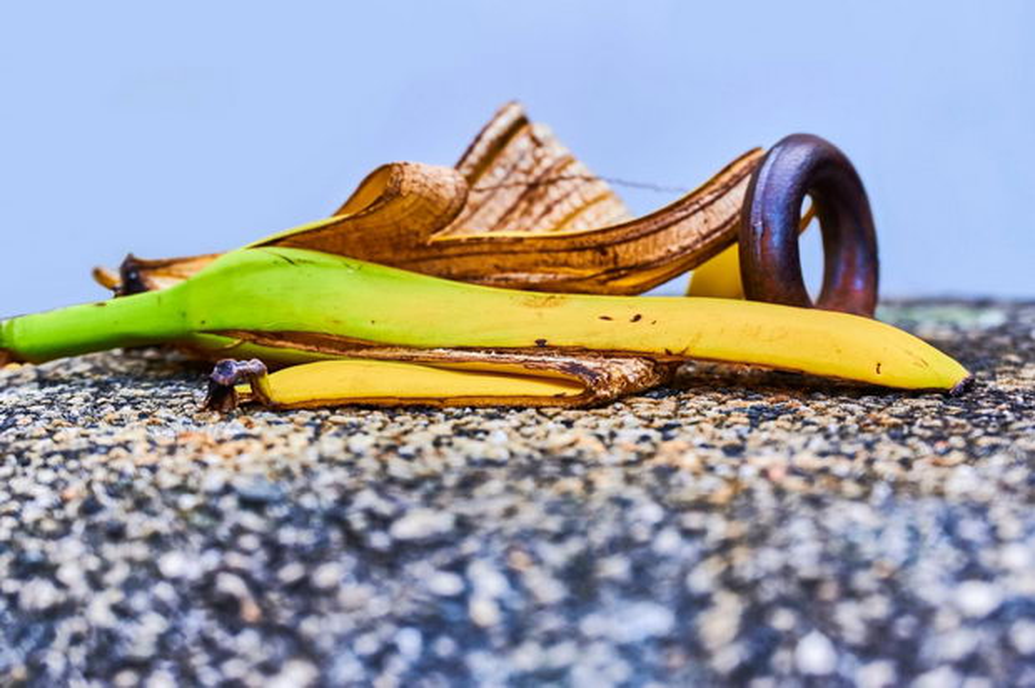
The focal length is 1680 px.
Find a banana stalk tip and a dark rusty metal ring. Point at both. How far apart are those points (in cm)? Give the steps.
Banana stalk tip: at (231, 381), depth ≈ 34.1 cm
Dark rusty metal ring: at (783, 219), depth ≈ 37.4 cm
Offset across the image ≈ 12.3 cm
Depth offset = 37.4 − 34.1 = 3.3 cm
Distance = √(offset across the image² + depth offset²) = √(12.3² + 3.3²) = 12.7 cm
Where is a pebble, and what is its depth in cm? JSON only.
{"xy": [423, 525], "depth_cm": 28.5}
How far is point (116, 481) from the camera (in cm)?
30.8
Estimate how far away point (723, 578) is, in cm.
27.2
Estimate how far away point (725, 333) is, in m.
0.356
